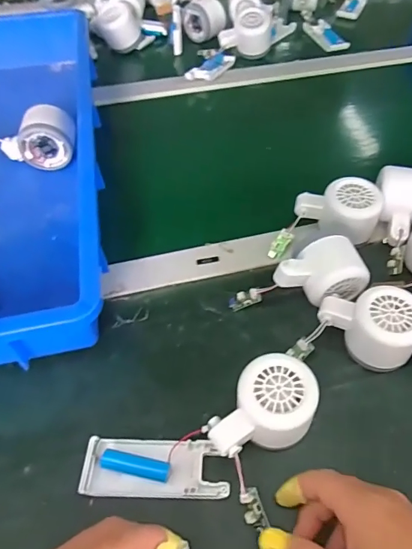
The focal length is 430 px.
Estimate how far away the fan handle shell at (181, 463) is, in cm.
32.0
